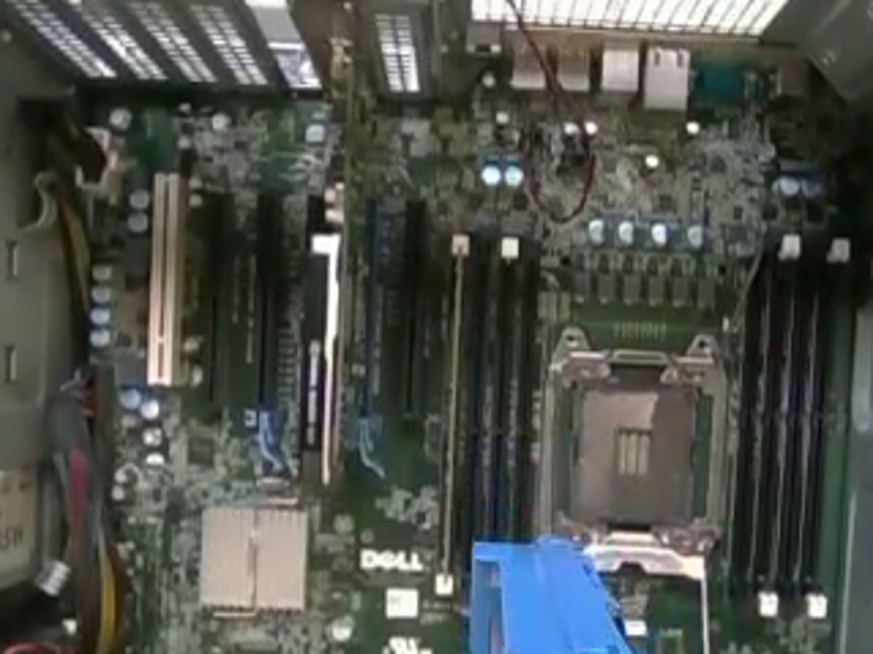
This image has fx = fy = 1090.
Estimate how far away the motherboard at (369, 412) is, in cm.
46.3
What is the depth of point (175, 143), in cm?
45.1
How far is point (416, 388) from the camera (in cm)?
45.5
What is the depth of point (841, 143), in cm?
45.8
